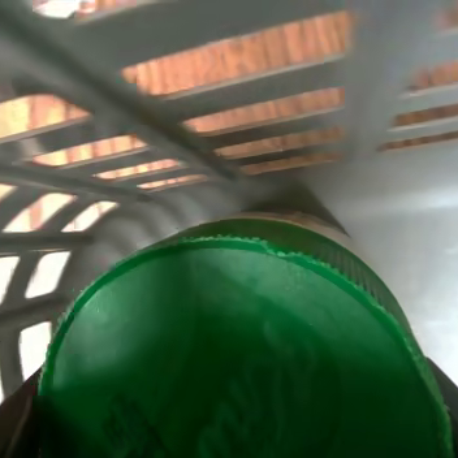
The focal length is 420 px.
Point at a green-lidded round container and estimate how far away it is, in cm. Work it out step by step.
Pixel: (236, 359)
Endpoints: (53, 341), (414, 341)
Size in the image = 414 - 53 = 361 px
Physical size: about 5.7 cm
Depth = focal length * physical size / size in the image = 420 * 5.7 / 361 = 6.6 cm
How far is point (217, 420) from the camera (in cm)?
6.5
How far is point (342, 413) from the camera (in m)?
0.063
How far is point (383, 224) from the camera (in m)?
0.128
